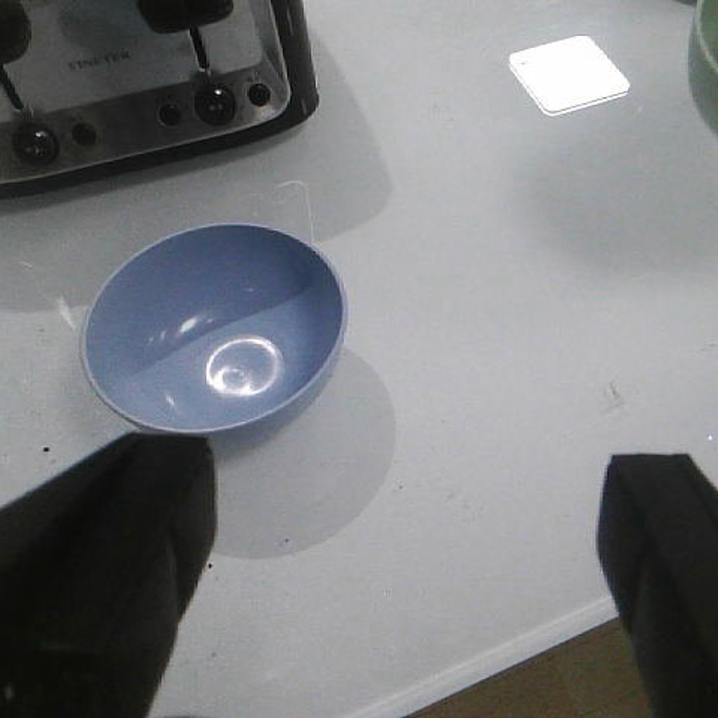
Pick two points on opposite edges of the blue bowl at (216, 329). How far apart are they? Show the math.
True size: about 13.2 cm
Edges: (83, 355), (344, 301)
Apparent size = sqrt((344 - 83)^2 + (355 - 301)^2) = 267 px
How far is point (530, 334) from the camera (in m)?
0.438
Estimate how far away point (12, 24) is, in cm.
41.2
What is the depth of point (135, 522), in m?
0.088
